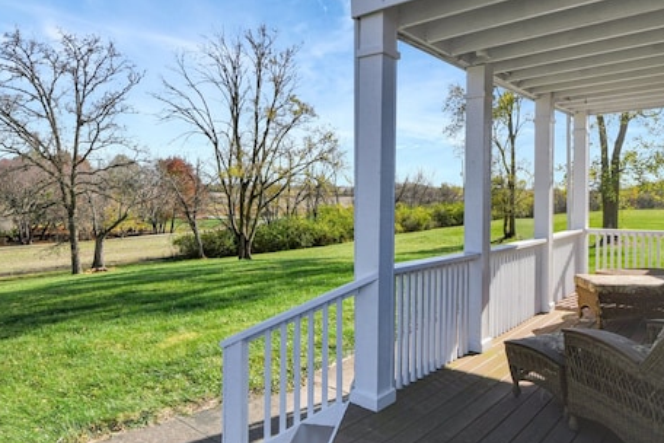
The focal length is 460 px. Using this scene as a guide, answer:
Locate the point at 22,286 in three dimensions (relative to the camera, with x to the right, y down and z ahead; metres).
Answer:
(-6.13, 1.25, 9.85)

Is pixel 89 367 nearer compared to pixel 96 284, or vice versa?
pixel 89 367

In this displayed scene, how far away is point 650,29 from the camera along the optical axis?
299cm

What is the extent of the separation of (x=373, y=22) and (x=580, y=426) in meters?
2.66

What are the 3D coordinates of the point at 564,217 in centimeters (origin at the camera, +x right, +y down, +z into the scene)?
(794, -13, 1503)

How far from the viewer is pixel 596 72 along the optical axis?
4.12m

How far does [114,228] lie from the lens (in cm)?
1364

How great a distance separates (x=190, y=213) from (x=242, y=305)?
8.03 m

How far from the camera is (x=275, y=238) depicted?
15.4 m

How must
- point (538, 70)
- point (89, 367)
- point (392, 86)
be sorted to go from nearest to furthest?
point (392, 86)
point (538, 70)
point (89, 367)

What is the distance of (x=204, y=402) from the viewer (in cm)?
422

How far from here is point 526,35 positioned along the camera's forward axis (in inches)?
125

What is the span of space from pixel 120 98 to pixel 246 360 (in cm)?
1283

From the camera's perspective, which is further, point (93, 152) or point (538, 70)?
point (93, 152)

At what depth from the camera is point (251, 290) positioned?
798 cm

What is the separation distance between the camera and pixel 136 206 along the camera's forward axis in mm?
13843

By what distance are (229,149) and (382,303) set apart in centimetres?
1207

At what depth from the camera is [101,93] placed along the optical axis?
13.0 m

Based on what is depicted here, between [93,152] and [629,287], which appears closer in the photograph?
[629,287]

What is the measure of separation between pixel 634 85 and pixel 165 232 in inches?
544

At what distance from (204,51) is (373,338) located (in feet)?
43.0

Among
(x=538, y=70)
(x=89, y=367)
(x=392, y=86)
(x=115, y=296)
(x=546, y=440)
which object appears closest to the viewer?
(x=546, y=440)

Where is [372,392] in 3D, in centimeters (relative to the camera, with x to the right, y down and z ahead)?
(26, 107, 296)
